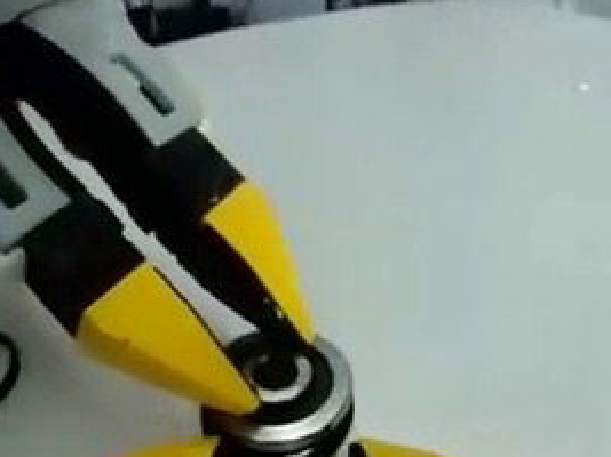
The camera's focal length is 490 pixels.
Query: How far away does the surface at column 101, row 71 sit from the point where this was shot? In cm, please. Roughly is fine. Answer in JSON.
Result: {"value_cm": 12}
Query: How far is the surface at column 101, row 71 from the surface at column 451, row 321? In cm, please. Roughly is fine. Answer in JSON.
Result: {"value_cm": 14}
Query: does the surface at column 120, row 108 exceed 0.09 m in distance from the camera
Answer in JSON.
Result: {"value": true}
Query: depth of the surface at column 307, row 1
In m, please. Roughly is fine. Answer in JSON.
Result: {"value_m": 2.01}
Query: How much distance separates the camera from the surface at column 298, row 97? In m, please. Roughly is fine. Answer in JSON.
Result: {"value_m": 0.38}
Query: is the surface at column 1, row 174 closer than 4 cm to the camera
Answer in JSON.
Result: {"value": false}
